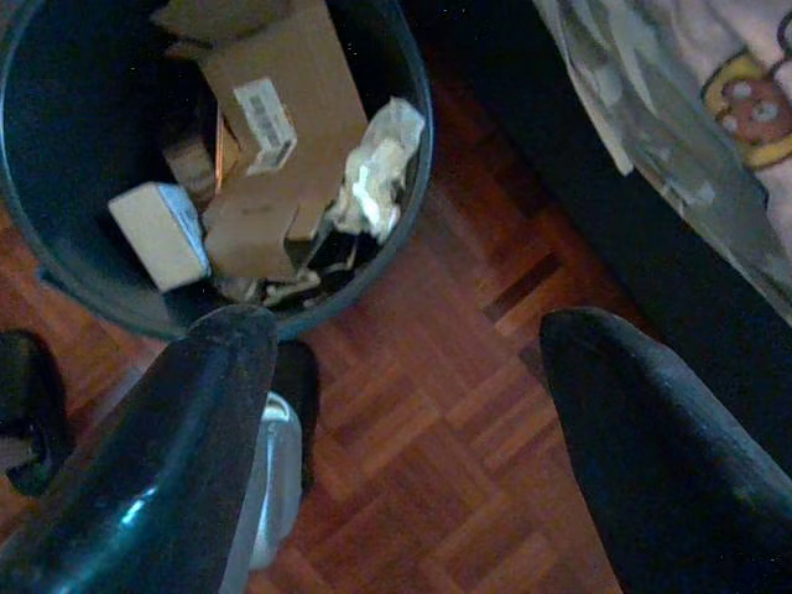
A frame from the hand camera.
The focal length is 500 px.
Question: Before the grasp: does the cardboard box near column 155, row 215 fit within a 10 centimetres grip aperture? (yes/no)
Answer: yes

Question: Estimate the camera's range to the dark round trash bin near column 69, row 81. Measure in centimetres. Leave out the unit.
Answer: 37.6

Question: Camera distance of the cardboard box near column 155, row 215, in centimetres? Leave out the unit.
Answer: 40.5

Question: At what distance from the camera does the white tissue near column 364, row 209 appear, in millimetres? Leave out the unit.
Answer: 380

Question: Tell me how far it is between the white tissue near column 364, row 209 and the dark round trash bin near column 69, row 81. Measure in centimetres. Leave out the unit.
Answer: 24.5

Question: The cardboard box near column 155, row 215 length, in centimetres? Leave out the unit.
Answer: 8.6

